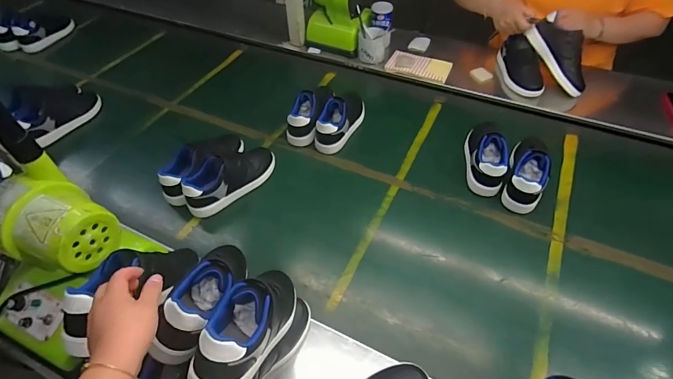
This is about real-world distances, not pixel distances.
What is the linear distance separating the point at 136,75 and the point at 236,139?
1.693ft

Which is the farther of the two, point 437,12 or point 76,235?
point 437,12

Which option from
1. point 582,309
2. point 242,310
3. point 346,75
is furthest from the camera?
point 346,75

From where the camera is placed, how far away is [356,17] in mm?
1114

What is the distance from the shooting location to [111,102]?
3.517 feet

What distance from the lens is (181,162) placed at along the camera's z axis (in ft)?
2.654

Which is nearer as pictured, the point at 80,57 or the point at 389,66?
the point at 389,66

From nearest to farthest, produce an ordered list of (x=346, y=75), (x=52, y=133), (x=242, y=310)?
(x=242, y=310) < (x=52, y=133) < (x=346, y=75)

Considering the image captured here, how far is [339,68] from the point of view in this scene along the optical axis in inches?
46.84

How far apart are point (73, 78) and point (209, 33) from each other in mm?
525

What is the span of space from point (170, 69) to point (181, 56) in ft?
0.190

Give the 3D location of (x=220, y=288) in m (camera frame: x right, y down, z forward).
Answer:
(-0.162, 0.138, 0.514)

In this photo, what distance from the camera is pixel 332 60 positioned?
1186mm

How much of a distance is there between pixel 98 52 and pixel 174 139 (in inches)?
25.63

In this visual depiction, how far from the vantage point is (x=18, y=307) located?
22.18 inches

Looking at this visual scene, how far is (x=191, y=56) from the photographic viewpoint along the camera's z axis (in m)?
1.235

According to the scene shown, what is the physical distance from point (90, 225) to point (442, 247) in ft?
2.112

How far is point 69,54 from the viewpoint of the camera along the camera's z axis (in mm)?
1297

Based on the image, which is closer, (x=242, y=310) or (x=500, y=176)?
(x=242, y=310)

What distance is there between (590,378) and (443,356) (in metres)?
0.237

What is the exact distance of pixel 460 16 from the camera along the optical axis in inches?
75.68

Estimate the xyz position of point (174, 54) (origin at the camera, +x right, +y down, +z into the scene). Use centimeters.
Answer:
(-53.8, -45.0, 122.7)

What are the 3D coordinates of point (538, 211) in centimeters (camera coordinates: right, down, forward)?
(43.4, 4.7, 79.0)
